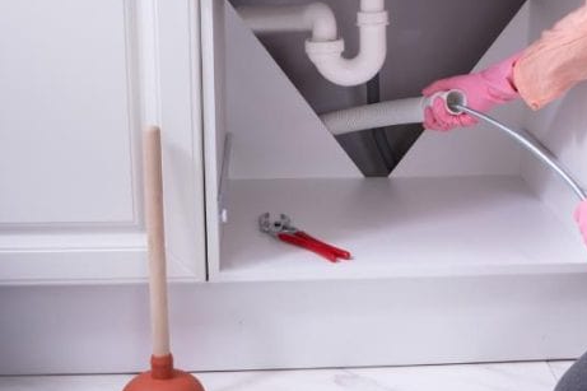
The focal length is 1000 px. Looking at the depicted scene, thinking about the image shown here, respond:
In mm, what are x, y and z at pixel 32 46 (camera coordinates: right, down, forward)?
(-334, -192, 1310)

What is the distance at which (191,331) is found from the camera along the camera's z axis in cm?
150

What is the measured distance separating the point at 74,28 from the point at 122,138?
0.16 metres

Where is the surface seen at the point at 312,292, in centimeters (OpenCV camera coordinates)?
(3, 14, 148)

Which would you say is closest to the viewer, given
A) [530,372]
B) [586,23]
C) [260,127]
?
[586,23]

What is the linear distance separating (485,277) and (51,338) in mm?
642

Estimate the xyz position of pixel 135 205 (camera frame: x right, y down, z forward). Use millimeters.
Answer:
(-211, 13, 1376)

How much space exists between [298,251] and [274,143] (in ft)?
1.32

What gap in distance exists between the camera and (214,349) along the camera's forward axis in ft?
4.97

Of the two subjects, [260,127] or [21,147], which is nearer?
[21,147]

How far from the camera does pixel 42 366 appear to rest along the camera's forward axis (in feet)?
5.01

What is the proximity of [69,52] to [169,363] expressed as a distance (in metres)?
0.43

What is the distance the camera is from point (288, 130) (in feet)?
6.05

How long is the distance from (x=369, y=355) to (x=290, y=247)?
0.20 metres

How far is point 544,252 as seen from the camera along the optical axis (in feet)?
4.82

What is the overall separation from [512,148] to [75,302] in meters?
0.85

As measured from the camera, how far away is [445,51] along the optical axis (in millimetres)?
1849

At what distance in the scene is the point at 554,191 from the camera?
1.64 m

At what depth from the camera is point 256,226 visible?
1604 mm

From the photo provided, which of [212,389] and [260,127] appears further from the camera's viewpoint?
[260,127]

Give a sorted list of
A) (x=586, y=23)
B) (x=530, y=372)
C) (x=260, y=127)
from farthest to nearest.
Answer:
(x=260, y=127), (x=530, y=372), (x=586, y=23)

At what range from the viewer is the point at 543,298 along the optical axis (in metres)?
1.51

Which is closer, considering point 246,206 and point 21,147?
point 21,147
